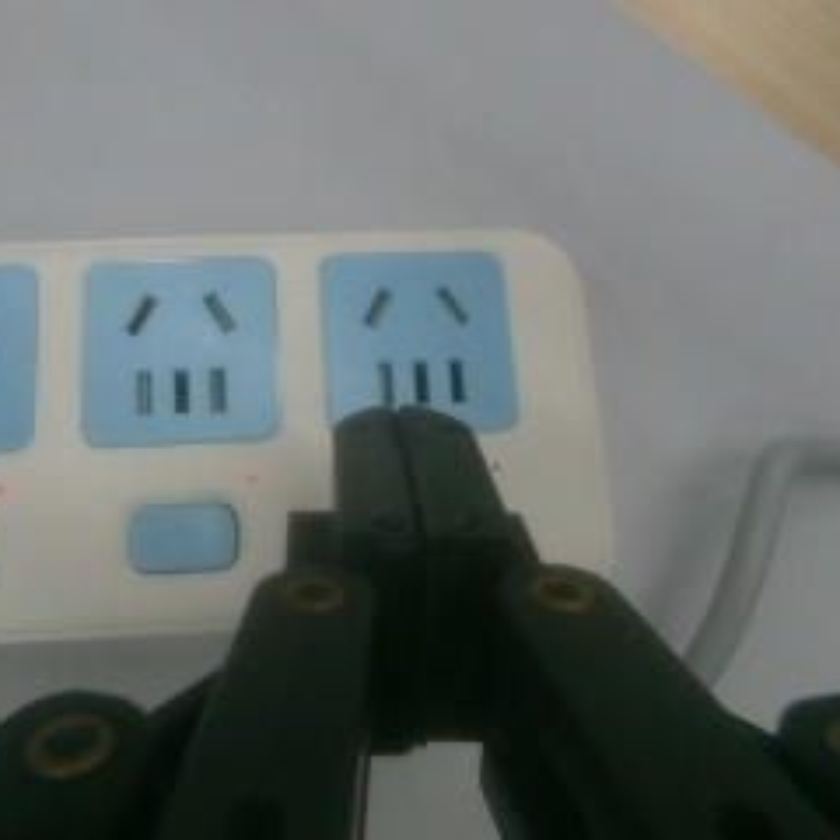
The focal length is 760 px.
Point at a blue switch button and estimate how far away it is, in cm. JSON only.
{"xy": [183, 533], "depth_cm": 12.8}
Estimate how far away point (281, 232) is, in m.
0.173
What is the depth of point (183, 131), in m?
0.177
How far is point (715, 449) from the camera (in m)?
0.169
